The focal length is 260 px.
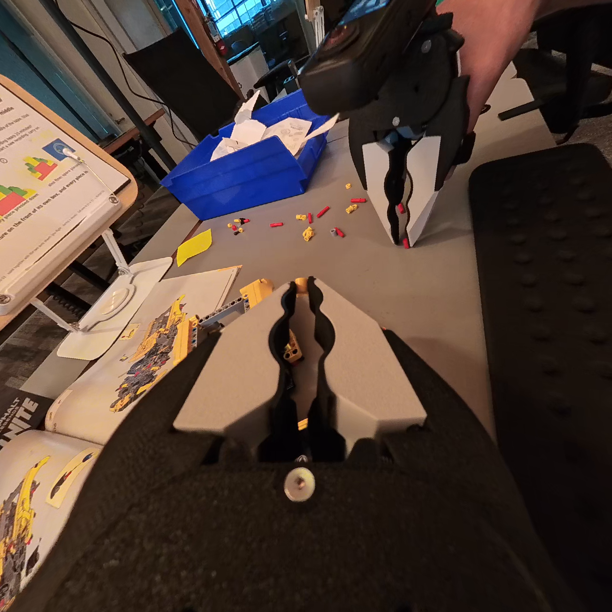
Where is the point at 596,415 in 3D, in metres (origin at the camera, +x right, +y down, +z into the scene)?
(0.145, 0.054, 0.128)

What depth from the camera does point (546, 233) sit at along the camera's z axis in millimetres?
198

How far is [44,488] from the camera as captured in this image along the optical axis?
225 millimetres

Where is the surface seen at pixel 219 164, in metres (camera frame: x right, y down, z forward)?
(-0.146, -0.239, 0.433)

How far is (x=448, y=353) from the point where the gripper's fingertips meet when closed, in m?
0.13

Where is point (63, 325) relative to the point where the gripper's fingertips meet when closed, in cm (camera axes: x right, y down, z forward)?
(-40.3, 4.7, 27.5)

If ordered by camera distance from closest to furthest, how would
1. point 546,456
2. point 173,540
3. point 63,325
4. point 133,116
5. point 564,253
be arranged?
point 173,540, point 546,456, point 564,253, point 63,325, point 133,116

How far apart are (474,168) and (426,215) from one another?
0.452 feet

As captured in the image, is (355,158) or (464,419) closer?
(464,419)

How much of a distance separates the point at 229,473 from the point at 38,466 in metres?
0.33

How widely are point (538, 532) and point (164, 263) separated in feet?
1.90

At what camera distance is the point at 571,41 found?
60.2cm

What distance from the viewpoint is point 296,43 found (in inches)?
191.89

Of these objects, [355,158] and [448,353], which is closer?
[448,353]

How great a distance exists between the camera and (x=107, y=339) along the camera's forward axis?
1.357 feet

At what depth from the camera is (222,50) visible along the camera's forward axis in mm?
3302

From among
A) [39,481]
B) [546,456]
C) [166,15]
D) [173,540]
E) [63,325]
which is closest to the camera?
[173,540]

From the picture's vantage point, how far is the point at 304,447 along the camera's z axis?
0.634 ft

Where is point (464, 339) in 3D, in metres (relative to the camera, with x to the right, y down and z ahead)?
(0.120, 0.026, 0.195)

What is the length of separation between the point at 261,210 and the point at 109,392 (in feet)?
1.19

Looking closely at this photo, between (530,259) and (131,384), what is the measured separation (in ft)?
1.32

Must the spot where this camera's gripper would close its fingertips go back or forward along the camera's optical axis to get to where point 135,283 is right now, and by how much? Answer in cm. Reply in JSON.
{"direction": "forward", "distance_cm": 35.3}

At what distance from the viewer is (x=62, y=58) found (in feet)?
10.18

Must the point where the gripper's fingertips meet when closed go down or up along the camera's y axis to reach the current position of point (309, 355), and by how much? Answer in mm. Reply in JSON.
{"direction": "down", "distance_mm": 61}

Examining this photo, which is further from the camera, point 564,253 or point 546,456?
point 564,253

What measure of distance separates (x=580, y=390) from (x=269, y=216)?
43.0 cm

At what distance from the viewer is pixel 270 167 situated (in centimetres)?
41.7
